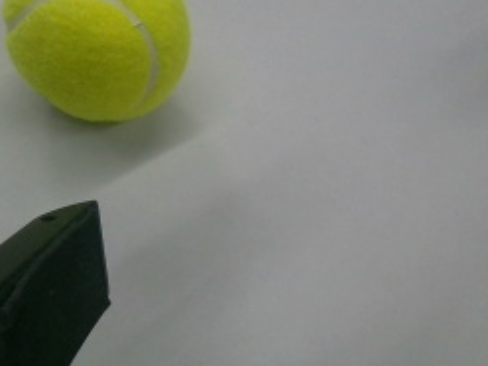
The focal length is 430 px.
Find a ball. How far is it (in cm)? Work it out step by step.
Pixel: (97, 42)
Endpoints: (8, 50), (189, 50)
Span in pixels = 189 - 8 = 181 px
Physical span ≈ 6.1 cm
Depth = focal length · physical span / span in pixels = 430 · 6.1 / 181 = 14.5 cm
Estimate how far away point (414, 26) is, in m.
0.279
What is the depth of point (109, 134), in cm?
18.1
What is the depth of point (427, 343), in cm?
18.0
